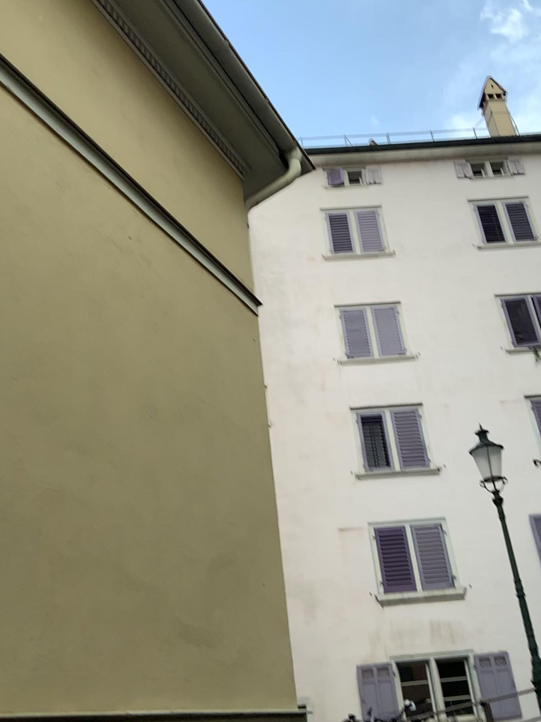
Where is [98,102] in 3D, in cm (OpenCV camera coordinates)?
(-104, -156, 428)

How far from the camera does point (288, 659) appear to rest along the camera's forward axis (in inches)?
173

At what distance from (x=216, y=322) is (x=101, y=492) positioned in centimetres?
194

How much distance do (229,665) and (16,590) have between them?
1537mm

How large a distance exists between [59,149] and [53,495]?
1889 mm

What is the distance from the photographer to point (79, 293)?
3527 mm

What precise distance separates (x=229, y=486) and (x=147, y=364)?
38.4 inches

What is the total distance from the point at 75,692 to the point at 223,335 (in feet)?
8.82

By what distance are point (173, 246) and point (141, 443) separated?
154cm

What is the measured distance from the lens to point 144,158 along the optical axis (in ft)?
15.2

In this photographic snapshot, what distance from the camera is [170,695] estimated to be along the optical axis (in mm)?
3219

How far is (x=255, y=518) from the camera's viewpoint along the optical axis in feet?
14.9

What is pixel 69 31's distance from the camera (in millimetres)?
4234

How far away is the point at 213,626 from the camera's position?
12.1 ft

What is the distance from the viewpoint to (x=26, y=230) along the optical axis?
331cm

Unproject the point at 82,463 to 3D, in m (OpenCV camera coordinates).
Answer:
(-0.85, 0.46, 3.16)

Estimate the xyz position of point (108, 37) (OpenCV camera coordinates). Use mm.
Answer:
(-1076, -2147, 4689)

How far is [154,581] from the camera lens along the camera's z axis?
3354 mm
